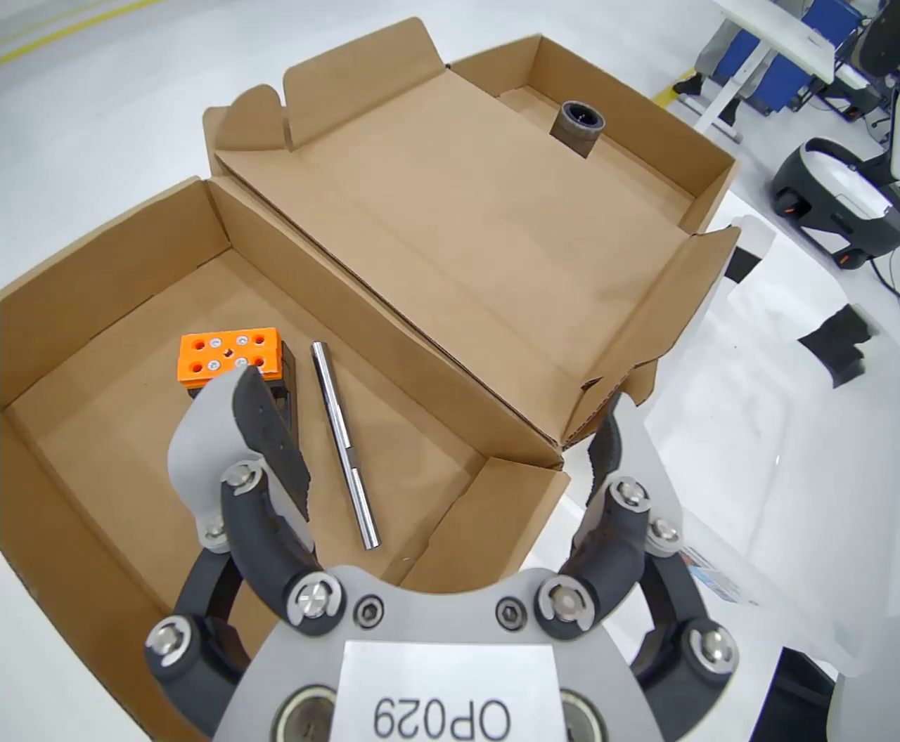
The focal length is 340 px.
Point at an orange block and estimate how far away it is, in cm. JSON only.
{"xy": [207, 354], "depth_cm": 20.0}
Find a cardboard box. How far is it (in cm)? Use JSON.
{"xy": [482, 279], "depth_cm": 25.6}
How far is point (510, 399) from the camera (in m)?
0.198
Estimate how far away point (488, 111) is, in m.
0.328
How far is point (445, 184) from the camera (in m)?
0.285
